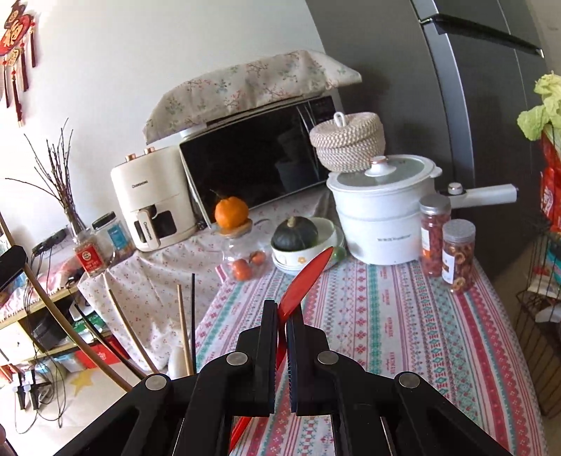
The squash near (297, 233) and the white pot near (377, 201) differ in depth, and the closer of them is the white pot.
The true width of the squash near (297, 233) is 102 mm.
